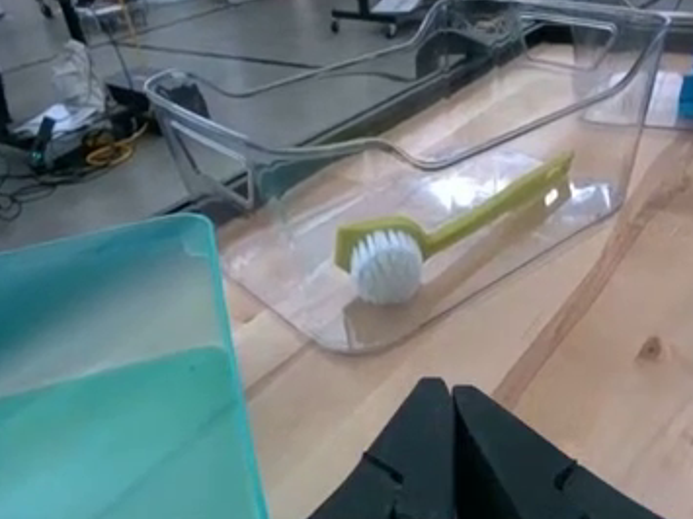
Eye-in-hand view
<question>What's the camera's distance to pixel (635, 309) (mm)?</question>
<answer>312 millimeters</answer>
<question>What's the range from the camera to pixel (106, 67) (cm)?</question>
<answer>335.4 centimeters</answer>
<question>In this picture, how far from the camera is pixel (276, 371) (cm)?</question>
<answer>30.9 centimeters</answer>
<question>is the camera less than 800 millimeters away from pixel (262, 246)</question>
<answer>yes</answer>
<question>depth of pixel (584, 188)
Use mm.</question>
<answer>397 millimeters</answer>
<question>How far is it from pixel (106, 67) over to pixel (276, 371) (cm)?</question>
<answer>341.6 centimeters</answer>
